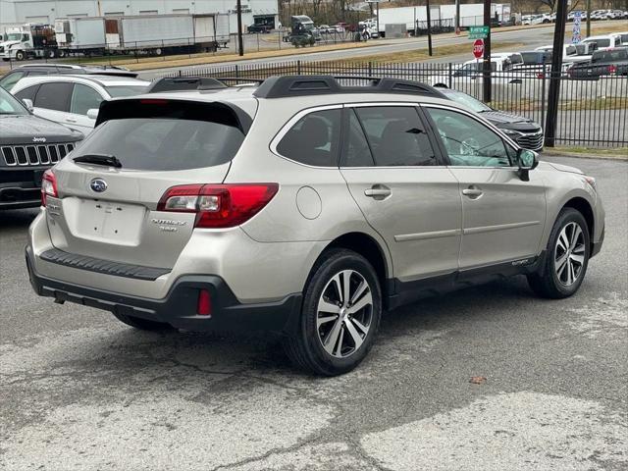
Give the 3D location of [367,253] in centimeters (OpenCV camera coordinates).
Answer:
(33, 11, 568)

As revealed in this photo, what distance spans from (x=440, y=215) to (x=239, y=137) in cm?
159

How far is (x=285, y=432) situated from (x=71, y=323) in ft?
8.70

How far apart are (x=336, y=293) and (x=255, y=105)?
1.18m

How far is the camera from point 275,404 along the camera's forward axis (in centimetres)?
499

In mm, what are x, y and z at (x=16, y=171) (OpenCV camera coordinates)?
(-3201, -691, 9945)

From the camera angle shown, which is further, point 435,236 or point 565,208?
point 565,208

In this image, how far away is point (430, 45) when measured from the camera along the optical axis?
186 feet

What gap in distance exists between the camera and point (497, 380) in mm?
5414

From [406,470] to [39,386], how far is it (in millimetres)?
2296

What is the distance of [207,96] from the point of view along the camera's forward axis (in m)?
5.34

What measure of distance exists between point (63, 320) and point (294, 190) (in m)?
2.57

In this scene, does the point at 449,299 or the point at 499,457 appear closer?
the point at 499,457

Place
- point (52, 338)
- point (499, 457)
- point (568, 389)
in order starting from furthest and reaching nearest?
point (52, 338)
point (568, 389)
point (499, 457)

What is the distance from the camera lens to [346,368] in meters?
5.46

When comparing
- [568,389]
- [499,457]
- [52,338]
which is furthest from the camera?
[52,338]

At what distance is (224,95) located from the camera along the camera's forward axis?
17.7 ft

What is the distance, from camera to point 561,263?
23.9 ft

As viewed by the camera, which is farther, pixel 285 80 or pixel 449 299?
pixel 449 299

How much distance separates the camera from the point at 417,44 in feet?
235

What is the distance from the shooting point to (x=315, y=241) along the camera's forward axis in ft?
16.8

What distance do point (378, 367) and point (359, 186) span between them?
1113mm

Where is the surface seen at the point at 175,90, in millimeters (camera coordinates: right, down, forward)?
(-878, -915, 5852)
